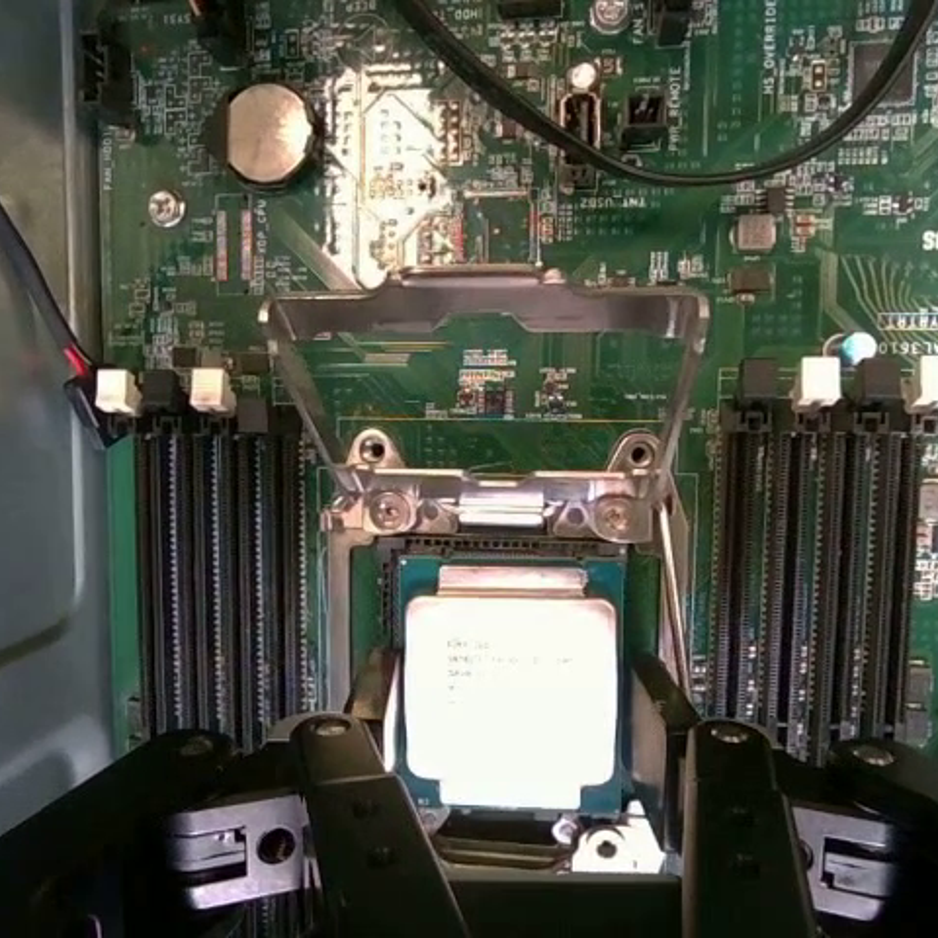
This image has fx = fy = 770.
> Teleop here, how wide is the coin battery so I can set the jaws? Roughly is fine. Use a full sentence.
The span of the coin battery from edge to edge is 2 cm.
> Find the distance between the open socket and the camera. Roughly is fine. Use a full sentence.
The open socket has a depth from the camera of 16 cm.
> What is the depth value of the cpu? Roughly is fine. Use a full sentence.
The camera sees the cpu at a depth of 15 cm.
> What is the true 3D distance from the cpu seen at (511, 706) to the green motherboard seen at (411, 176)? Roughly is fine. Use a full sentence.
distance from the cpu to the green motherboard is roughly 11 cm
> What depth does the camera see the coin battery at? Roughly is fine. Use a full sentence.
Looking through the camera, the coin battery is about 16 cm away.
